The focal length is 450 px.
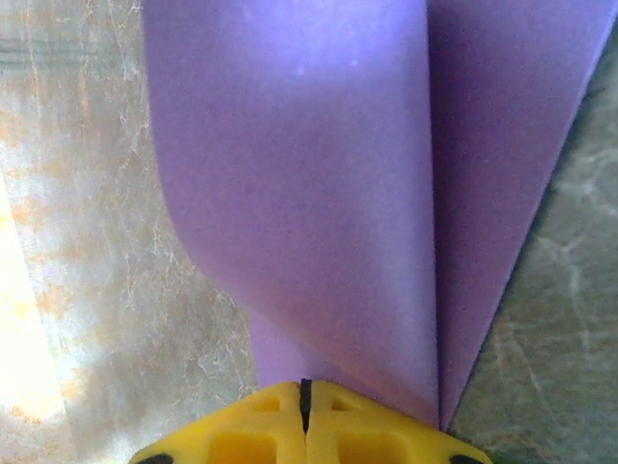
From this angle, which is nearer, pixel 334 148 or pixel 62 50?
pixel 334 148

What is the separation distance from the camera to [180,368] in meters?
0.17

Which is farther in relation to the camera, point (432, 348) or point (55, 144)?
point (55, 144)

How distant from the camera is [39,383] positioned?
660 millimetres

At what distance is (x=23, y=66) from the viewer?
30.8 centimetres

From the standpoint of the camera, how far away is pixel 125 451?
0.31 metres

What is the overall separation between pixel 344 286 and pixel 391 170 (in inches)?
0.96

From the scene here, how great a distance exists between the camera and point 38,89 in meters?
0.28

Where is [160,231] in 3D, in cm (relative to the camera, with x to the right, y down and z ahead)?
(-5.1, 0.0, 15.5)

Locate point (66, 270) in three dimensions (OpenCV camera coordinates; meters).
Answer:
(-0.187, 0.030, 0.346)

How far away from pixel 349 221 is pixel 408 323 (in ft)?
0.06

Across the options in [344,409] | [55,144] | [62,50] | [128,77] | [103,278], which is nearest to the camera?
[344,409]

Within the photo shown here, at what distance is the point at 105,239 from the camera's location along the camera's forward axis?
8.68 inches

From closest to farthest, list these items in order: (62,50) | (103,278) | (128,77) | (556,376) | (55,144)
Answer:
(556,376), (128,77), (62,50), (103,278), (55,144)

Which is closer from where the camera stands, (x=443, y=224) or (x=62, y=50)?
(x=443, y=224)

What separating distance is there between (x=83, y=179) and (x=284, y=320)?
0.18 meters

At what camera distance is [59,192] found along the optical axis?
0.30 m

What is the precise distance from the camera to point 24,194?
459mm

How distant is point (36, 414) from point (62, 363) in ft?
0.67

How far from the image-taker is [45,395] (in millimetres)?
660

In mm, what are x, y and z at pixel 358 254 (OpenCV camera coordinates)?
(8, 4, 75)

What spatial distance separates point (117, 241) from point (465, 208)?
0.594 feet
